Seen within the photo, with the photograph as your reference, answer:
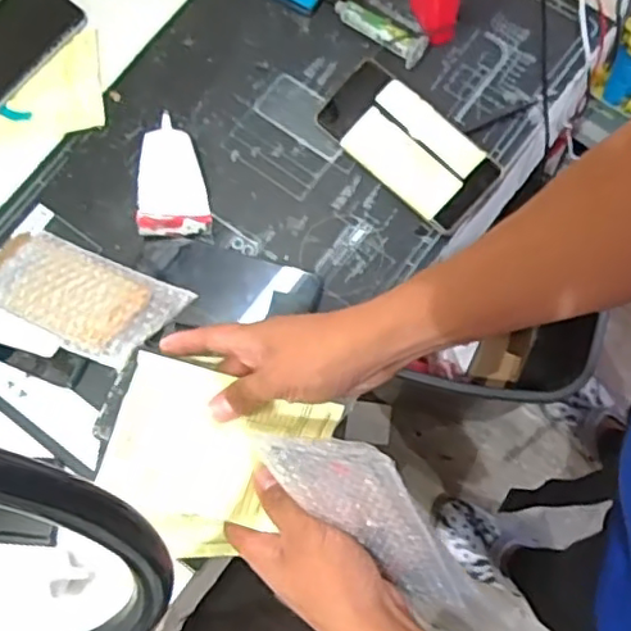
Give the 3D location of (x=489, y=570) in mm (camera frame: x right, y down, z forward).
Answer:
(299, 438, 1196)

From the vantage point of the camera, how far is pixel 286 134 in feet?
2.110

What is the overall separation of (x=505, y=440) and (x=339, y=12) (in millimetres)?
885

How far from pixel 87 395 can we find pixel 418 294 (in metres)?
0.306

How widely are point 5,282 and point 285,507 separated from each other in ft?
1.000

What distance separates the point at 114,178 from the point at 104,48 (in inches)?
4.91

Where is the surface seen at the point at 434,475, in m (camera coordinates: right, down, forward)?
(0.220, 0.296, 1.304)

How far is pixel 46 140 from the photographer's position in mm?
657

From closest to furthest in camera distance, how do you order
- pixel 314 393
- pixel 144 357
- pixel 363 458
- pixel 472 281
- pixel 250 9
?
pixel 363 458, pixel 472 281, pixel 314 393, pixel 144 357, pixel 250 9

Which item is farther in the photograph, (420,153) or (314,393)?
(420,153)

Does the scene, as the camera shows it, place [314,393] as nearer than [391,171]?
Yes

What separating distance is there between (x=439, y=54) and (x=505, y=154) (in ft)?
0.369

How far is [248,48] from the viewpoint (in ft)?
2.193

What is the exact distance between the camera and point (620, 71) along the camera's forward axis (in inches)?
43.00

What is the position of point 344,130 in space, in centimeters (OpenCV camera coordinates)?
(2.6, -15.9, 62.8)

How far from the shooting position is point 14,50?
675 mm

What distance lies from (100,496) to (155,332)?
0.314 metres

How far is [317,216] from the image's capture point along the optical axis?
2.036ft

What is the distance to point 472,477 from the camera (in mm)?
1281

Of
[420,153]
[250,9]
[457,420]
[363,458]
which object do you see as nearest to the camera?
[363,458]

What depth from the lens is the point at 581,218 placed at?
38.1 cm

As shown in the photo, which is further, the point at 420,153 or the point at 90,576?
the point at 420,153

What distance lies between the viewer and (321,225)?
61.9cm
